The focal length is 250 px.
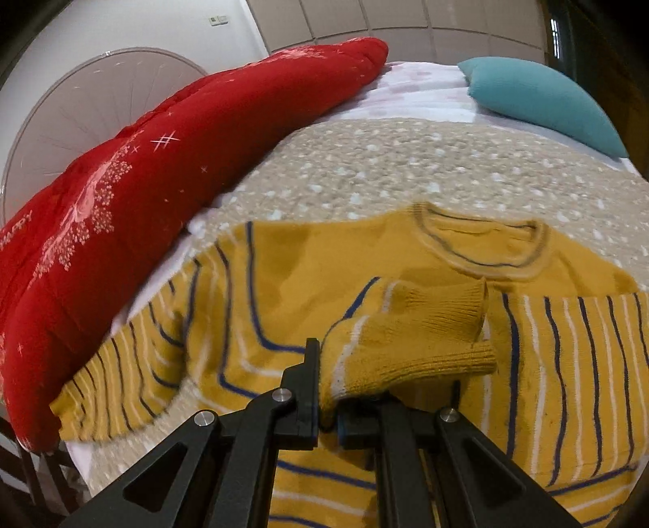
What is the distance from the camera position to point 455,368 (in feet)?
0.240

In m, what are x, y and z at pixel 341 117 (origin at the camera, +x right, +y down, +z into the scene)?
(0.048, -0.340, 0.443)

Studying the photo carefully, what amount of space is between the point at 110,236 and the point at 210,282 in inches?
7.25

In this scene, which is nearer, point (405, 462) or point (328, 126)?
point (405, 462)

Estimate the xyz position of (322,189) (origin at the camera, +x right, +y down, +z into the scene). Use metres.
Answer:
(0.004, -0.110, 0.289)

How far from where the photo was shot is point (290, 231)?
23.4cm

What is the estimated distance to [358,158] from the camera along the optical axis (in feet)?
0.983

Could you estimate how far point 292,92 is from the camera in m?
0.359

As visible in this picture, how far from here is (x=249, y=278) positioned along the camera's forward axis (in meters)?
0.211

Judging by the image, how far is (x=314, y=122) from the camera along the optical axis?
0.446 meters

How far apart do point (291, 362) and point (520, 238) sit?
226mm

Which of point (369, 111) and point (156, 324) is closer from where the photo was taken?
point (156, 324)

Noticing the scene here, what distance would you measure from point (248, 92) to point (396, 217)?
0.324 m

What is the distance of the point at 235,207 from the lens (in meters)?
0.309

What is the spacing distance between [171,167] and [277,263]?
215mm

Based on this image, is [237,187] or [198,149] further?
[237,187]

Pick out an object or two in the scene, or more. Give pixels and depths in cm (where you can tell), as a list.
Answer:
- teal pillow (540, 98)
- collar (483, 244): 18.3 cm
- bulky red duvet (122, 203): 23.8 cm

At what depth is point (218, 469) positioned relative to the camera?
56 millimetres
